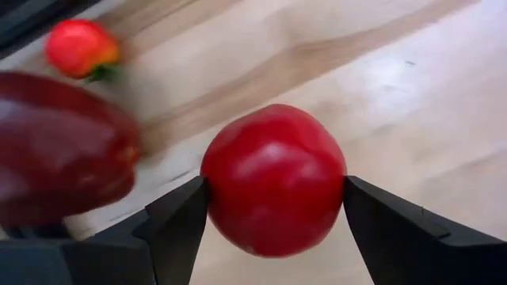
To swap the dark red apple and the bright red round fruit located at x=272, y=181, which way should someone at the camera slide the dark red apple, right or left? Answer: right
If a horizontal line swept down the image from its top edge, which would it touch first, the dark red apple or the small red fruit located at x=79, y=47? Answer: the small red fruit
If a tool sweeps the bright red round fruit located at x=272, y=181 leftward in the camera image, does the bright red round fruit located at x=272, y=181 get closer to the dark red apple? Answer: yes
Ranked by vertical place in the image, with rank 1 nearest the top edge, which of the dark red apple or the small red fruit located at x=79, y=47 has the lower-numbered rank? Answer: the small red fruit
